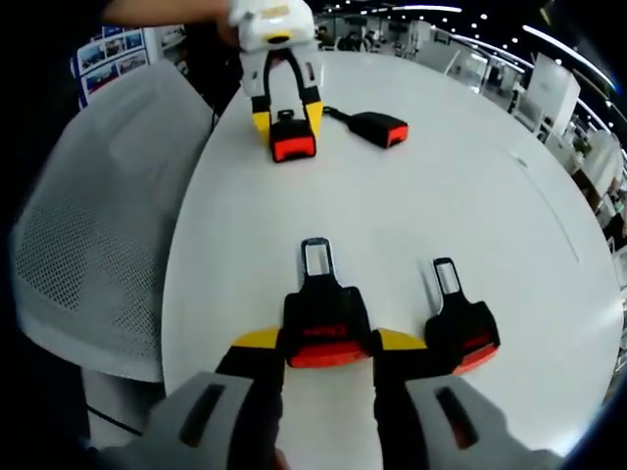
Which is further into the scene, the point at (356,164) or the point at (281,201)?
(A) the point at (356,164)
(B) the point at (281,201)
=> (A) the point at (356,164)
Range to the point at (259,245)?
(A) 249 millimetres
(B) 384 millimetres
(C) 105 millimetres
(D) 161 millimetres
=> (D) 161 millimetres
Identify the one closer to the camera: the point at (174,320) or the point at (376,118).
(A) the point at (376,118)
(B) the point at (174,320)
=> (B) the point at (174,320)
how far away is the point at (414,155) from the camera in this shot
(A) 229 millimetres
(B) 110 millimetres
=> (A) 229 millimetres
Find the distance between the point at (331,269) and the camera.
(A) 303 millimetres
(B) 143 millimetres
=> (B) 143 millimetres
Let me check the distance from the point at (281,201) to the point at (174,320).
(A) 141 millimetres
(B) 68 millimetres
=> (A) 141 millimetres
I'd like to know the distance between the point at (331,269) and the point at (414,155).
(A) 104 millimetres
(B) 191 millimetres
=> (B) 191 millimetres
